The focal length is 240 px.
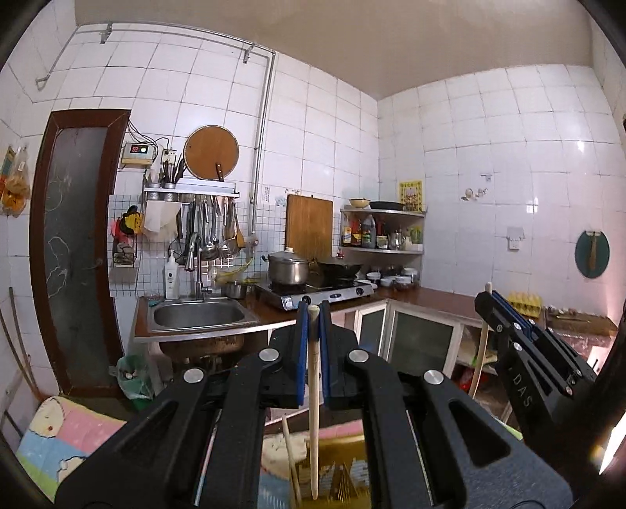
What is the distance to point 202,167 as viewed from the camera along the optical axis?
1.320m

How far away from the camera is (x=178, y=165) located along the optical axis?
1229 mm

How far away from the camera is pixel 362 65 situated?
67.00 inches

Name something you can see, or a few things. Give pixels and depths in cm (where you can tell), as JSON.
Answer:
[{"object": "yellow perforated utensil holder", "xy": [344, 474]}, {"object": "pale wooden chopstick", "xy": [313, 411]}, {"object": "sink", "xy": [196, 315], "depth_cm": 104.2}, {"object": "pot", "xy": [288, 270], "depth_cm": 132.9}, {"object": "cartoon-print cloth", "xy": [59, 443]}, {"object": "dark door", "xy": [74, 243]}]

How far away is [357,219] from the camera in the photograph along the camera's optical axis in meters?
2.072

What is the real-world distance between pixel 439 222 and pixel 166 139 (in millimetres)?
2127

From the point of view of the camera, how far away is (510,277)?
1.349 meters

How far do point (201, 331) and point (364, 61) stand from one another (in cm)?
231.1

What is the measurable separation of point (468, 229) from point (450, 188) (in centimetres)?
37.2

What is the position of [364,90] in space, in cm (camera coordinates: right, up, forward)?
(54.9, 168.9, 213.0)

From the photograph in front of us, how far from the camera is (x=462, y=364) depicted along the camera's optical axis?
46.35 inches

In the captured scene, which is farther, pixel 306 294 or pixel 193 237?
pixel 306 294

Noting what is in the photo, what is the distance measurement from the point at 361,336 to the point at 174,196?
4.696 feet

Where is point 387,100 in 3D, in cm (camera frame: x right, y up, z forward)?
(81.8, 163.2, 221.1)

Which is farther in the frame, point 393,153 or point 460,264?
point 393,153

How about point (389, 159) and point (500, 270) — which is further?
point (389, 159)

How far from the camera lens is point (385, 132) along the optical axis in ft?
7.442

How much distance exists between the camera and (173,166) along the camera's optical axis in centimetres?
119.2
